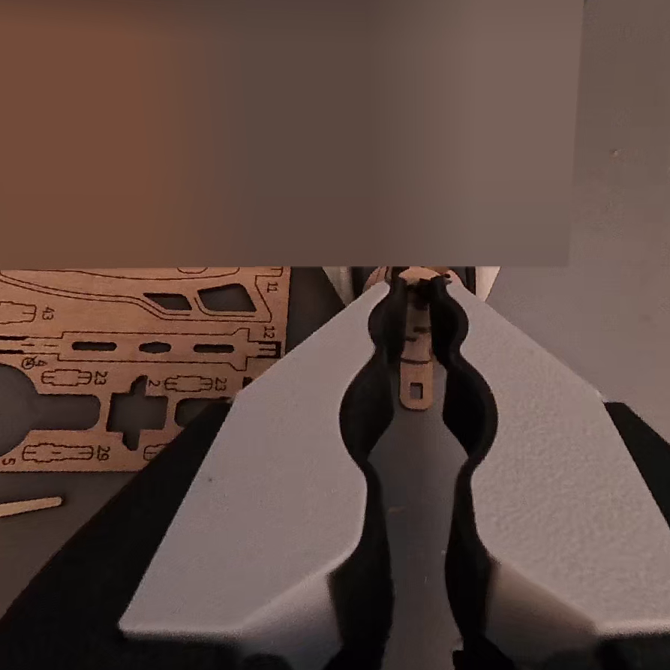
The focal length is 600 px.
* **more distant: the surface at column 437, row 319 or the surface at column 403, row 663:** the surface at column 403, row 663
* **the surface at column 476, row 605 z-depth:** 7.1 centimetres
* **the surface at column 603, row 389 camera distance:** 16.4 centimetres
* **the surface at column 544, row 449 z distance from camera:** 8.3 centimetres
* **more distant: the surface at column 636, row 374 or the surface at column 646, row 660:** the surface at column 636, row 374
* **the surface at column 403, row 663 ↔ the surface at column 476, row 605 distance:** 8.9 centimetres
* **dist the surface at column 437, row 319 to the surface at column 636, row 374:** 7.9 centimetres
